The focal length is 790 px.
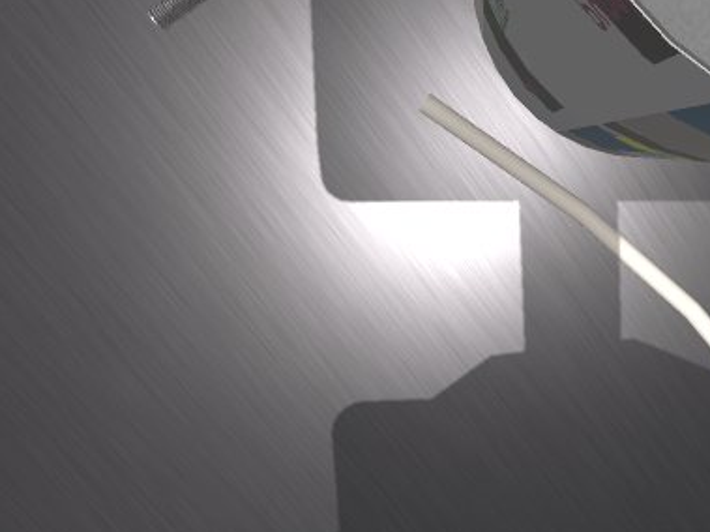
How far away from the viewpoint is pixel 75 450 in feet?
0.594

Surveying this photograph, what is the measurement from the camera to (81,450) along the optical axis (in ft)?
0.593

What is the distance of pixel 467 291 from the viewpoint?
6.40 inches

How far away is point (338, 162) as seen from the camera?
0.534 ft

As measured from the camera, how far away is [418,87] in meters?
0.158

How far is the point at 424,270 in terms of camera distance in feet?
0.536

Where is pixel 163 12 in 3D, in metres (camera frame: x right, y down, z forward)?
(-0.034, -0.046, 0.159)

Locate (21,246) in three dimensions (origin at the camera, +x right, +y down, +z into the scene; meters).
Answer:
(-0.065, -0.003, 0.176)

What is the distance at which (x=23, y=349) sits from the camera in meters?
0.179

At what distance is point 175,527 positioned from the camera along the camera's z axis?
0.180 meters

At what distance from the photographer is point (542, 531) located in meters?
0.168
